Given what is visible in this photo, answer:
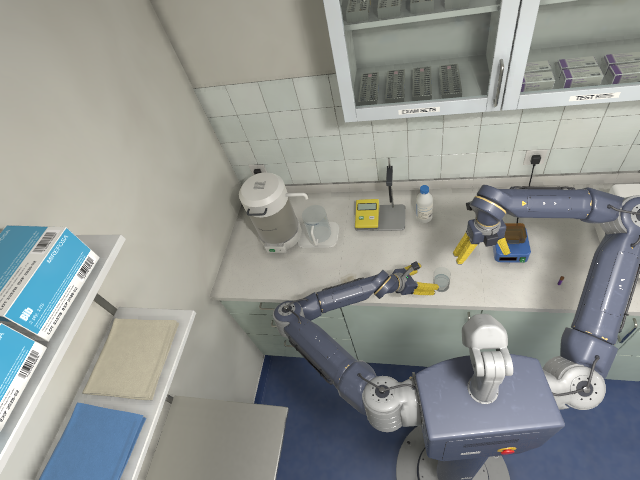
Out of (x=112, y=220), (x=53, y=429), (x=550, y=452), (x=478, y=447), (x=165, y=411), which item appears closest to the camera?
(x=478, y=447)

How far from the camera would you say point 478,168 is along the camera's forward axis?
1857 mm

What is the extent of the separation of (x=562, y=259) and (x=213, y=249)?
4.980 ft

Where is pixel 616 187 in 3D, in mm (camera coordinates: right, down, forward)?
(1112, -197, 1498)

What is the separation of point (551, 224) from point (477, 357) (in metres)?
1.177

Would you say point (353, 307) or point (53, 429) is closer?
point (53, 429)

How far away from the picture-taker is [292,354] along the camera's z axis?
2.406 m

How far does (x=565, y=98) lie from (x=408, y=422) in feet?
3.398

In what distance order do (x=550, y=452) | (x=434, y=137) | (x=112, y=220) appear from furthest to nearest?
1. (x=550, y=452)
2. (x=434, y=137)
3. (x=112, y=220)

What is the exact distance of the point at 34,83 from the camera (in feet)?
3.339

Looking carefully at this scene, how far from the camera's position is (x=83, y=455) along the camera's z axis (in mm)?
1009

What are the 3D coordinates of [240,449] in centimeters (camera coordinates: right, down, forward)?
(-28.0, 73.9, 140.9)

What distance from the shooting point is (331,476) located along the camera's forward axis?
211.3cm

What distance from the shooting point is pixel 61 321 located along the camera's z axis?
2.643 ft

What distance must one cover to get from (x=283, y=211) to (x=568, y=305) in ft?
3.903

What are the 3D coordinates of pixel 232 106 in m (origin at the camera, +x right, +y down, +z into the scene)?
(-0.389, -0.593, 1.774)

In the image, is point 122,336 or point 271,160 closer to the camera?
point 122,336

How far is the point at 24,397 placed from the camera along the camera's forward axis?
71.6cm

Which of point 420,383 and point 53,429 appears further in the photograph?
point 53,429

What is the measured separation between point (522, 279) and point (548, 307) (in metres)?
0.143

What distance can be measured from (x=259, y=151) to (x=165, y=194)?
0.582 meters

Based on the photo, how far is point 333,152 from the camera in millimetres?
1905

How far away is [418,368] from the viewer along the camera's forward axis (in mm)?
2361
